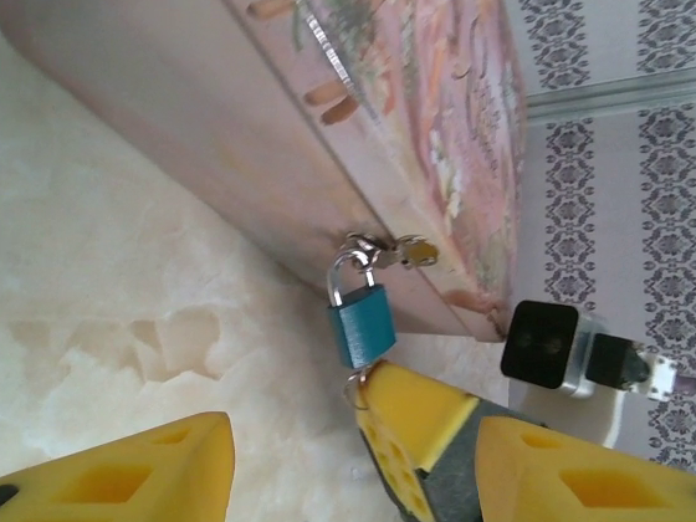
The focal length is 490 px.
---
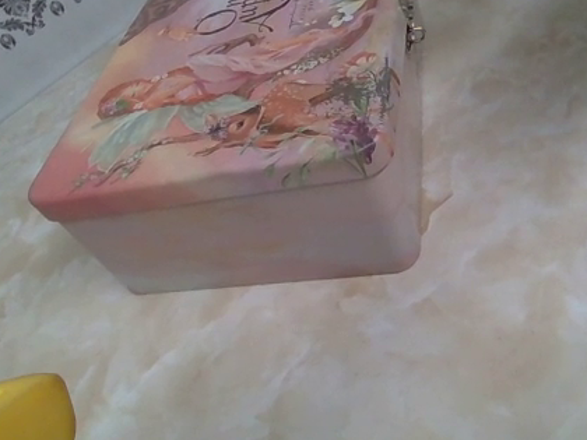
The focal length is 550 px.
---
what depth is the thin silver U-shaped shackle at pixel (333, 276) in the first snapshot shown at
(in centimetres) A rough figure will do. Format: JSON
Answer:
{"estimate_cm": 18}
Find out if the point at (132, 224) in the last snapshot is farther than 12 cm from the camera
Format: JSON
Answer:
{"estimate": true}
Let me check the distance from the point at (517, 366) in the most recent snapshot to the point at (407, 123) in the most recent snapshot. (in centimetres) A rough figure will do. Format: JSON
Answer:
{"estimate_cm": 12}
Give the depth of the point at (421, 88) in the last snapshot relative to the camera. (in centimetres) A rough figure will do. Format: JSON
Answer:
{"estimate_cm": 35}
